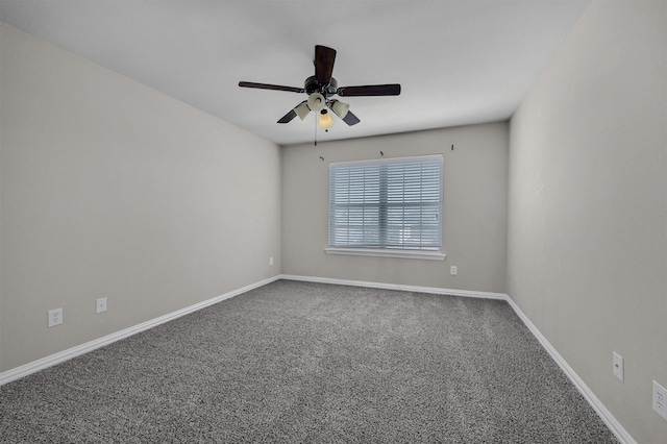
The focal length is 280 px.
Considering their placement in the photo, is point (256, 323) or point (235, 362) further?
point (256, 323)

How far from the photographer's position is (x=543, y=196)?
2.40 metres

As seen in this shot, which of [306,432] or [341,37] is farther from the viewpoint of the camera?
[341,37]

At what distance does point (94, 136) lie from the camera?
7.66ft

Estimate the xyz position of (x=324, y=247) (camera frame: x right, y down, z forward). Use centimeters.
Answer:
(-15, 42, 466)

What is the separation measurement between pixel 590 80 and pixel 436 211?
7.98 ft

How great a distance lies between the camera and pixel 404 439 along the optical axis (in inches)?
53.8

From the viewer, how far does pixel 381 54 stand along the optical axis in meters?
2.17

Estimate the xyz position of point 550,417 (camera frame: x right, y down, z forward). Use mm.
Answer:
(1164, 1047, 1521)

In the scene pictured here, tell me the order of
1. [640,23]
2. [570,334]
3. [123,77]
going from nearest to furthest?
[640,23] < [570,334] < [123,77]

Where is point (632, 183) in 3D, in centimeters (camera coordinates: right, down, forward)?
(138, -18, 131)

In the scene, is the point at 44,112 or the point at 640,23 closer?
the point at 640,23

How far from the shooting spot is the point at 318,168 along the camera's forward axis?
4.68m

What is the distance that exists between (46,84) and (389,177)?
368 centimetres

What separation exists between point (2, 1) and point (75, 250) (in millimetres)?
1609

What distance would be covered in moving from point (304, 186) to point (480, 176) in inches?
104

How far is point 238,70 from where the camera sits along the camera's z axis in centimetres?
242

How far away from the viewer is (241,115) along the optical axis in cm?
346

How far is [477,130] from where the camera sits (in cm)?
378

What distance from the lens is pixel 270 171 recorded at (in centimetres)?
463

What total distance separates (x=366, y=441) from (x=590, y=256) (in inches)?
63.9

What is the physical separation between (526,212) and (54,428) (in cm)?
381

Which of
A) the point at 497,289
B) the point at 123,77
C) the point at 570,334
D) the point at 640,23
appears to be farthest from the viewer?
the point at 497,289
